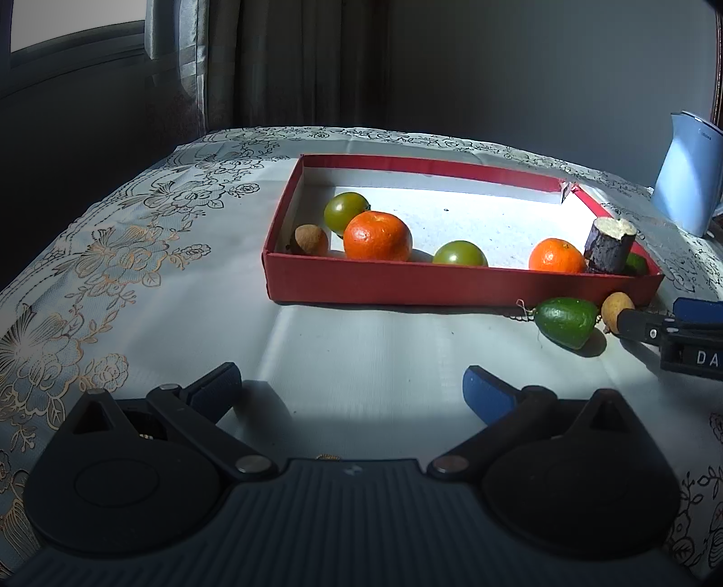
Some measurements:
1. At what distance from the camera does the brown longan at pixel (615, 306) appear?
17.8 centimetres
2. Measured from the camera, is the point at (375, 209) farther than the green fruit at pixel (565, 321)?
yes
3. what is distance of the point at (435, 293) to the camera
18.7 centimetres
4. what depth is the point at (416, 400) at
14.7 centimetres
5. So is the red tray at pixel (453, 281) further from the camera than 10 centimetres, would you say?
yes
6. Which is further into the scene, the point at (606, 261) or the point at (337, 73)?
the point at (337, 73)
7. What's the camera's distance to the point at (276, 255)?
17.4 centimetres
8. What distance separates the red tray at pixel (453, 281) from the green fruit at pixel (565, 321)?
7.3 centimetres
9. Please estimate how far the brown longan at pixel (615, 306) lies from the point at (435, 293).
13.3 centimetres
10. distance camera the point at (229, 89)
57.8 centimetres
